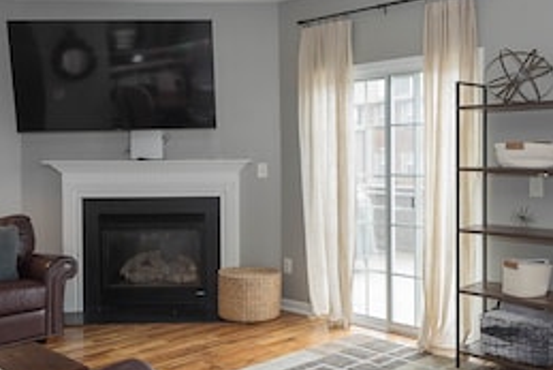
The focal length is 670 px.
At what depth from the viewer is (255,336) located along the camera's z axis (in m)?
5.37

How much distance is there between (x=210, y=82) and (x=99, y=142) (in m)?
1.15

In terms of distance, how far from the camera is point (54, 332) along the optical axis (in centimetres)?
547

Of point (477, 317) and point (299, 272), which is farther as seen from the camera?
point (299, 272)

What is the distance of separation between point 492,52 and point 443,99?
0.47 m

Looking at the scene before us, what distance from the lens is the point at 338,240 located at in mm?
5531

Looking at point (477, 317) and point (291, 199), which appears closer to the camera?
point (477, 317)

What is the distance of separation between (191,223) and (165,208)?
0.82ft

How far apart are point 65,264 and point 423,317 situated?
2725mm

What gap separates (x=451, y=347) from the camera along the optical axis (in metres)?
4.53

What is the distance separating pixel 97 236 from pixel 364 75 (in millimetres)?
2713

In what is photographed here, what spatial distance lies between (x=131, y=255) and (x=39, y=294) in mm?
1102

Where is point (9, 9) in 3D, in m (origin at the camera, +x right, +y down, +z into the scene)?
(-2.17, -1.47, 6.40)

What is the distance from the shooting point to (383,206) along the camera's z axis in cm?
539

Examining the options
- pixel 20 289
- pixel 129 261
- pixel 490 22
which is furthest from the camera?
pixel 129 261

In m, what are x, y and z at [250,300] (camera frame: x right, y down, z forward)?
(-0.18, 0.97, 5.75)

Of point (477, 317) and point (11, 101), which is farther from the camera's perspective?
point (11, 101)

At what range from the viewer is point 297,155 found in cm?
605

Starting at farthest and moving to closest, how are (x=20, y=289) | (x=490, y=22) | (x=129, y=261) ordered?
1. (x=129, y=261)
2. (x=20, y=289)
3. (x=490, y=22)

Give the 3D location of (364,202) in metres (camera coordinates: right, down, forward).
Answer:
(0.74, 0.14, 5.54)

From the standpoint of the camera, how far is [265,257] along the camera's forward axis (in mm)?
6289

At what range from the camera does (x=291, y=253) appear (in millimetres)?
6159

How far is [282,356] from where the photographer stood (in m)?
4.79
